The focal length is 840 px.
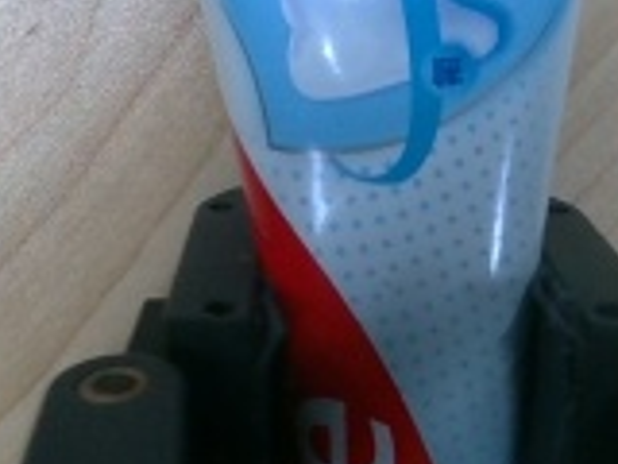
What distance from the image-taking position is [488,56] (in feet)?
0.24

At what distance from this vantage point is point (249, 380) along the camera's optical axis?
0.252ft

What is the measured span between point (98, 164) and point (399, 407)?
5.3 cm

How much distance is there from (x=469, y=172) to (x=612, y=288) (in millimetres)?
19

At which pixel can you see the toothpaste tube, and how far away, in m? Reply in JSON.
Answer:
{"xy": [388, 249], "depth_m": 0.078}

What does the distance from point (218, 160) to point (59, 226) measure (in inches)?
0.90

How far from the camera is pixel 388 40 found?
7.3 cm

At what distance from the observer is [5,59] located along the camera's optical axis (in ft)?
0.34

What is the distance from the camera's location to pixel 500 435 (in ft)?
0.27

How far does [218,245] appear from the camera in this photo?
0.09 metres

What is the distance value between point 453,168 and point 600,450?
3.0 cm

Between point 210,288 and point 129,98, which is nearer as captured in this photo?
point 210,288

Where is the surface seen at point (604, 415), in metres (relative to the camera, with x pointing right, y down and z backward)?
(0.027, 0.017, -0.076)

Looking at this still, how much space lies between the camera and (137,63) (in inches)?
4.17

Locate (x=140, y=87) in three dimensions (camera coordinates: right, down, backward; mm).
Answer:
(-21, -18, -107)

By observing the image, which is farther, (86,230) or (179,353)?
(86,230)

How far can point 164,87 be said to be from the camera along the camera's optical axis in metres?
0.11
